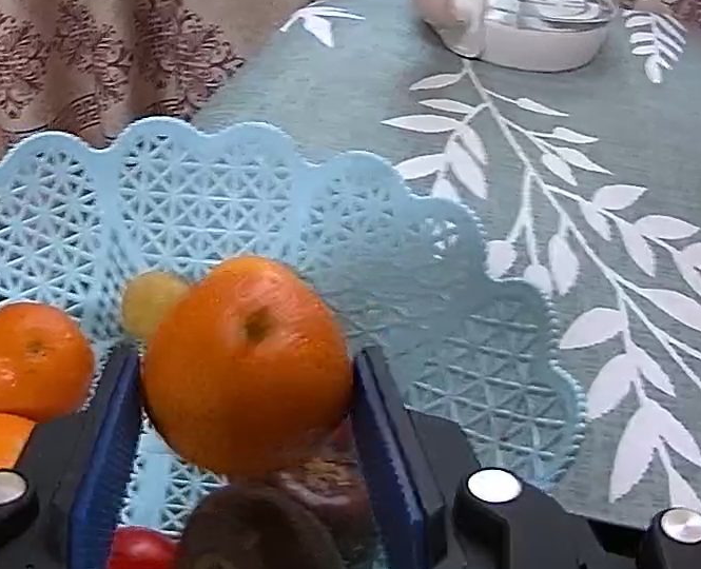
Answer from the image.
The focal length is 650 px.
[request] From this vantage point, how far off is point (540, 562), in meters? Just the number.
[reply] 0.072
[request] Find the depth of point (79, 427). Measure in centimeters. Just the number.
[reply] 9.3
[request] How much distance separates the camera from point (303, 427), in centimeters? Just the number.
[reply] 11.1
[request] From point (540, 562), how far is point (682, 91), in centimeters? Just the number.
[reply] 44.0
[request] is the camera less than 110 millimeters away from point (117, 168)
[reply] No.
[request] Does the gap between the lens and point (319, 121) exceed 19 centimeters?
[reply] Yes.
